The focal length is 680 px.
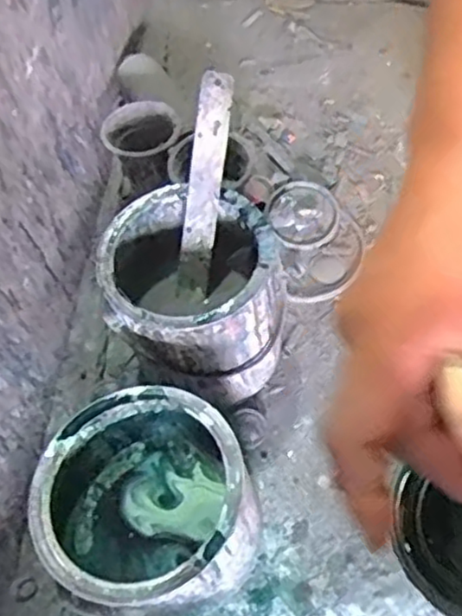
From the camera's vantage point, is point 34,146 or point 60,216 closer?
point 34,146

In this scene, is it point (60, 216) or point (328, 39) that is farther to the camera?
point (328, 39)

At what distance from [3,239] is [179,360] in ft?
0.651

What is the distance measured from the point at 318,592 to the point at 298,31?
2.838ft

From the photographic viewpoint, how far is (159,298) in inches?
29.02

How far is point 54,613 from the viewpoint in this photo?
711 millimetres

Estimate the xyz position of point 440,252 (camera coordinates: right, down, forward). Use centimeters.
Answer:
(6.7, -1.8, 20.7)

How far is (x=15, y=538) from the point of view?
71.9cm

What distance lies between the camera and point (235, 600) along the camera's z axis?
0.697 m

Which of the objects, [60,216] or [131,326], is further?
[60,216]

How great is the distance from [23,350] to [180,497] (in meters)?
0.237

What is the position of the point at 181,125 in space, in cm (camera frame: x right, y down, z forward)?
(-5.8, -22.1, 82.4)

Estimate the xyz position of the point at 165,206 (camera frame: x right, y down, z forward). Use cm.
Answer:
(-6.5, -10.6, 70.8)

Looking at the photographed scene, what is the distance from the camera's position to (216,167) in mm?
671

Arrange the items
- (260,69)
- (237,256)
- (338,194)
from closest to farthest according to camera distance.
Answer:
(237,256), (338,194), (260,69)

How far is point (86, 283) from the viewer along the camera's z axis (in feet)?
2.856

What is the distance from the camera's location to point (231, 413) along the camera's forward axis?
0.773 m

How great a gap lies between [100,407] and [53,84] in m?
0.380

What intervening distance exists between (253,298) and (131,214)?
0.506 feet

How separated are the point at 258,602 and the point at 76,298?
40.7 cm

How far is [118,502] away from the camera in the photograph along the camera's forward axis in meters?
0.606

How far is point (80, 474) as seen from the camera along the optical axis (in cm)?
62.5

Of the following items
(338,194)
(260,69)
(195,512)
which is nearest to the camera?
(195,512)
